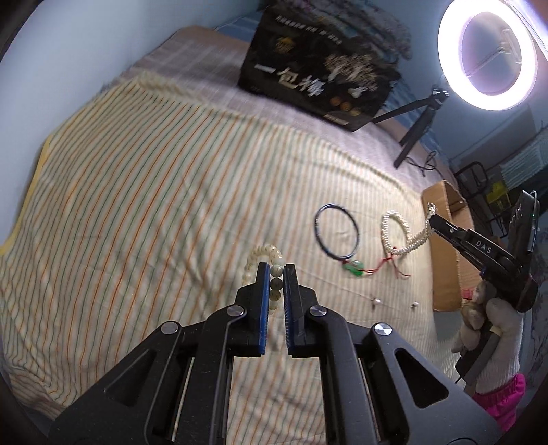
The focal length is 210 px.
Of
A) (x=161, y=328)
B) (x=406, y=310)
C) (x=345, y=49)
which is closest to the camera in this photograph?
(x=161, y=328)

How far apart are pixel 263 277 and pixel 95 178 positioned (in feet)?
0.646

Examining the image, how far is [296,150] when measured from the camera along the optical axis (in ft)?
0.887

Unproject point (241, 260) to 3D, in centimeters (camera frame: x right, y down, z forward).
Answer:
(-3.0, 4.1, 19.2)

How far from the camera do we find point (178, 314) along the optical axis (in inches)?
6.00

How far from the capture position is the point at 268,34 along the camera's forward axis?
0.684 ft

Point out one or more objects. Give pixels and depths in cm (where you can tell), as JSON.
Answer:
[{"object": "pale bead bracelet", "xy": [264, 252]}, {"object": "bed", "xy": [137, 171], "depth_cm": 17.8}, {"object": "thin dark bangle", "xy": [337, 231]}, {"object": "ring light", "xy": [488, 55]}, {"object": "dark printed bag", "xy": [319, 65], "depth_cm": 25.0}, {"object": "green pendant", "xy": [355, 265], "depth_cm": 23.9}]

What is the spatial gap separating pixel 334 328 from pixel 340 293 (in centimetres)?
16.5

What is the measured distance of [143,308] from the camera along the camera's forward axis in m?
0.142

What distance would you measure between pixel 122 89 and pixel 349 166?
354mm

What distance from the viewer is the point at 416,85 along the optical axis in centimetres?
115.2

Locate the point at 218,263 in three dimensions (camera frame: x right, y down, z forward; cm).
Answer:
(-5.0, 4.2, 18.2)

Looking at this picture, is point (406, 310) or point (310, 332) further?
point (406, 310)

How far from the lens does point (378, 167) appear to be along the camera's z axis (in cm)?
33.9

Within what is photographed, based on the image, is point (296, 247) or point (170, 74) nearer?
point (296, 247)

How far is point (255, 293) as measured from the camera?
0.297 feet

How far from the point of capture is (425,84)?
1.110 metres

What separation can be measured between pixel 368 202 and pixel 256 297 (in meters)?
0.257
